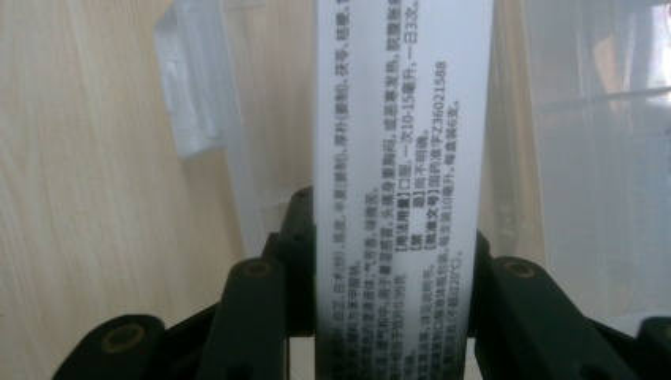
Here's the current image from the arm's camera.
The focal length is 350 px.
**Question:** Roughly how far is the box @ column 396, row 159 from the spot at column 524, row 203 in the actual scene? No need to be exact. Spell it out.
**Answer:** twenty-five centimetres

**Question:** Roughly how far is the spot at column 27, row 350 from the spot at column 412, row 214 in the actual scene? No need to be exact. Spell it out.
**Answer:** thirty centimetres

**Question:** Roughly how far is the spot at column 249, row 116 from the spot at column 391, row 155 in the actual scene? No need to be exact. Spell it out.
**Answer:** nineteen centimetres

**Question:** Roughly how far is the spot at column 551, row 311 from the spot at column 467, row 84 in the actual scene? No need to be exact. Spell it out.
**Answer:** four centimetres

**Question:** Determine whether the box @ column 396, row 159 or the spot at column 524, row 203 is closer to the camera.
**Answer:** the box @ column 396, row 159

